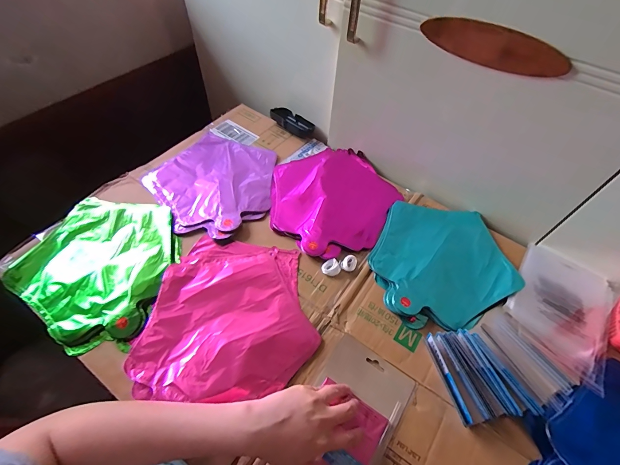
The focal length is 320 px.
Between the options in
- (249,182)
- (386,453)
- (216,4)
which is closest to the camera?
(386,453)

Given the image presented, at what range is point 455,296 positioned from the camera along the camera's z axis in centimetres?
51.3

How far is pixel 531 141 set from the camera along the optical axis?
1.880ft

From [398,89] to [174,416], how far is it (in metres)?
0.60

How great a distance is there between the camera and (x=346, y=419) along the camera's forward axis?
37.0cm

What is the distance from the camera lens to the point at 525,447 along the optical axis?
1.322 ft

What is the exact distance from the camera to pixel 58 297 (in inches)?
19.01

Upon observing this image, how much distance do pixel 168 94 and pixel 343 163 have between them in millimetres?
653

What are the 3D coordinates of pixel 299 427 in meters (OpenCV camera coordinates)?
(-0.012, 0.208, 0.344)

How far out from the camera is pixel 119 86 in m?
0.89

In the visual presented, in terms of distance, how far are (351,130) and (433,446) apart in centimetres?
55.4

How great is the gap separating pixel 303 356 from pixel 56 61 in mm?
907

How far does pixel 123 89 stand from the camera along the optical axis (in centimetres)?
89.2

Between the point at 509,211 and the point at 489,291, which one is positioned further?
the point at 509,211

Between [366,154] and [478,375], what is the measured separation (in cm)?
45.5

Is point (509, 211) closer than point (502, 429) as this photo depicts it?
No

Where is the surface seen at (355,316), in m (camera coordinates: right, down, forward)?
(0.069, 0.128, 0.493)

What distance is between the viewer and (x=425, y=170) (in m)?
0.67

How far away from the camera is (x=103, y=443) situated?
304 mm

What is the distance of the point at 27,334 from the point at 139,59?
1.02m

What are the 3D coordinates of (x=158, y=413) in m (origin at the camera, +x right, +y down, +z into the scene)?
(-0.158, 0.190, 0.337)

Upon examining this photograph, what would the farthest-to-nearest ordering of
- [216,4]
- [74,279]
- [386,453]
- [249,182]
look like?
[216,4]
[249,182]
[74,279]
[386,453]

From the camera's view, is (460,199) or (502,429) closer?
(502,429)
